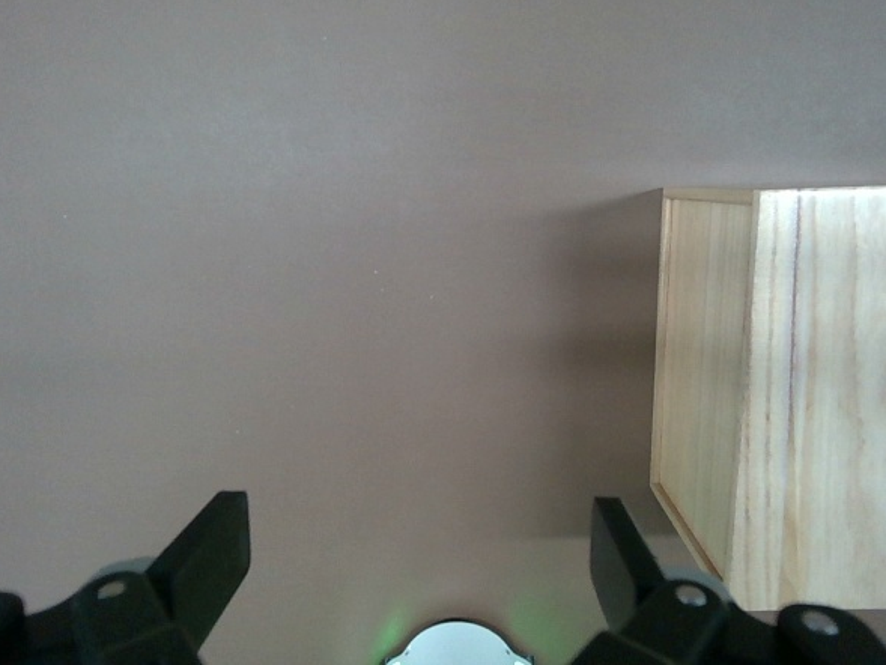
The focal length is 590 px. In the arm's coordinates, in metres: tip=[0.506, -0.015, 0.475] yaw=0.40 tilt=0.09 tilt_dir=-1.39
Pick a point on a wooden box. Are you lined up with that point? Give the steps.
Wooden box: at (791, 476)
Going straight down, the gripper lands at: (456, 291)
Offset right in the image ≈ 0.266 m
Offset up in the image ≈ -0.123 m
Image right, in the arm's axes = (cos(yaw), sin(yaw)) = (cos(0.40), sin(0.40)) = (0.921, 0.389)
Image up, in the arm's axes = (-sin(yaw), cos(yaw)) = (-0.389, 0.921)
Move = offset right * image right + offset up * image up = 0.266 * (0.921, 0.389) + (-0.123) * (-0.389, 0.921) = (0.293, -0.010) m
Goal = tip + move = (0.506, -0.015) + (0.293, -0.010) = (0.799, -0.025) m
Distance to move = sqrt(0.293^2 + (-0.010)^2) = 0.293 m
Lined up (within 0.02 m)? 0.293 >= 0.02, so no
